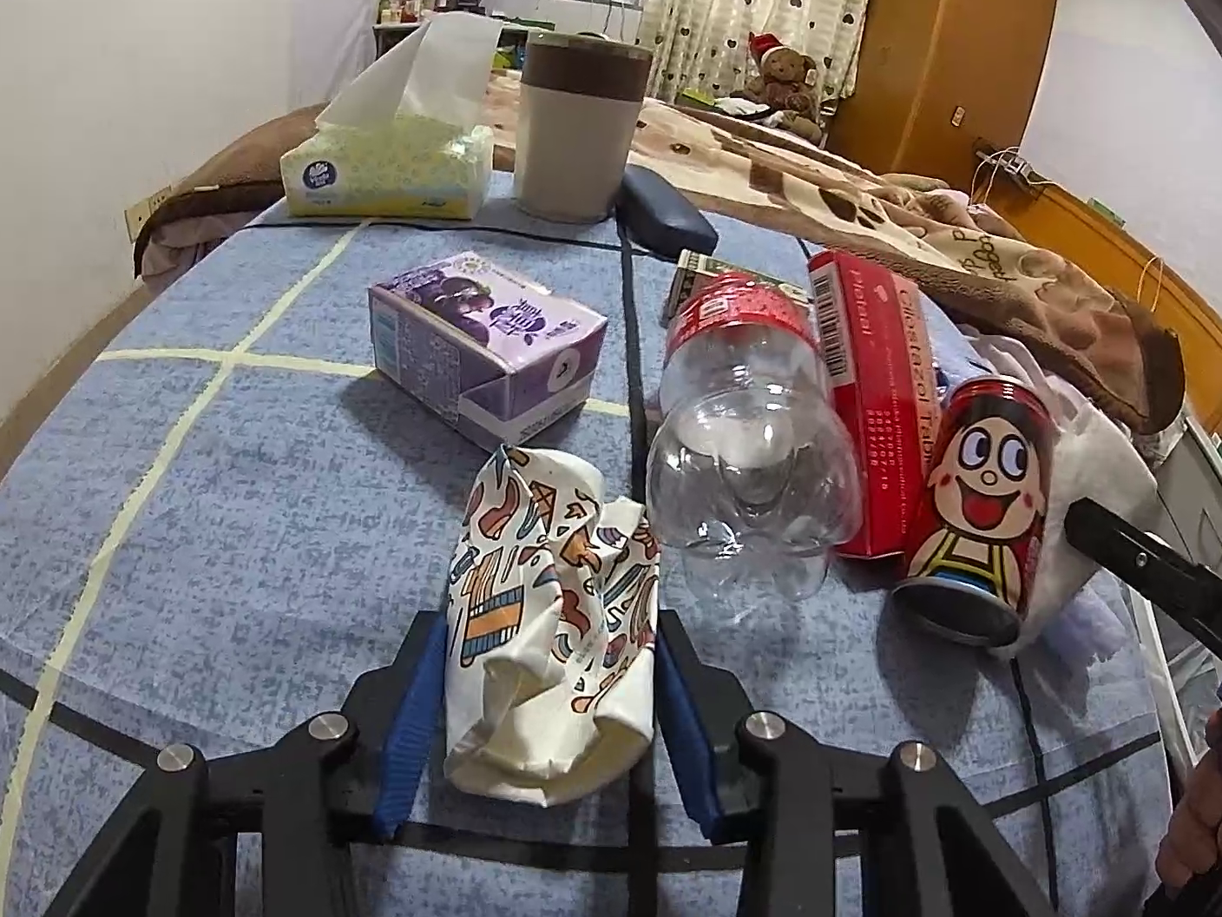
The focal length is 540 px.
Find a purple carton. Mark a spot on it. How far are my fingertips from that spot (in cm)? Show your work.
Where the fingertips would meet: at (548, 624), depth ≈ 13.1 cm
Purple carton: at (487, 338), depth ≈ 15.8 cm
Ahead = object depth − fingertip depth = 15.8 − 13.1 = 2.7 cm
Right of the fingertips ≈ -1.9 cm
Down from the fingertips ≈ -7.9 cm
Total distance = √(ahead² + right² + down²) = √(2.7² + (-1.9)² + (-7.9)²) = 8.6 cm
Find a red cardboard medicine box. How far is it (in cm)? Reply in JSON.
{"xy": [869, 390], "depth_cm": 16.0}
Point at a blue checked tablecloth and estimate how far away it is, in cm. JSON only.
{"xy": [226, 537], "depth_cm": 13.9}
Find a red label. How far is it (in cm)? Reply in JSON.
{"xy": [742, 306], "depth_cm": 16.1}
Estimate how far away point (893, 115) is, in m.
1.404
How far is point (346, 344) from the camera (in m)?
0.207
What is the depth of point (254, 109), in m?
1.167
